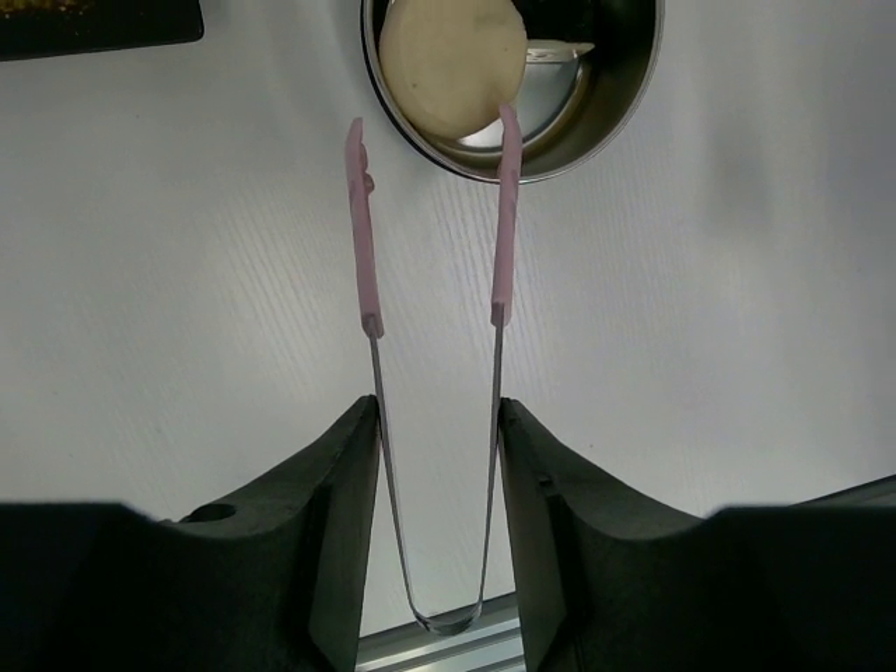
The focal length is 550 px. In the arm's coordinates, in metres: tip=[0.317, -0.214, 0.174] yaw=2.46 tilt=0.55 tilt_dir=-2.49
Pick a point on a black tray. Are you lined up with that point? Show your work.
Black tray: pixel (35, 27)
Going straight down, the gripper lands at: (403, 281)
Gap right in the picture ≈ -0.150 m
Gap up in the picture ≈ 0.112 m
Picture right, in the arm's axes = (cos(yaw), sin(yaw)) = (cos(2.46), sin(2.46)) = (-0.777, 0.630)
Picture up, in the arm's axes = (-sin(yaw), cos(yaw)) = (-0.630, -0.777)
Move = gap right × picture right + gap up × picture up = -0.150 × (-0.777, 0.630) + 0.112 × (-0.630, -0.777) = (0.046, -0.182) m
New position = tip + move = (0.317, -0.214) + (0.046, -0.182) = (0.363, -0.396) m
Distance to move = √(0.046² + (-0.182)²) = 0.188 m
Lined up (within 0.02 m)? 0.188 ≥ 0.02, so no
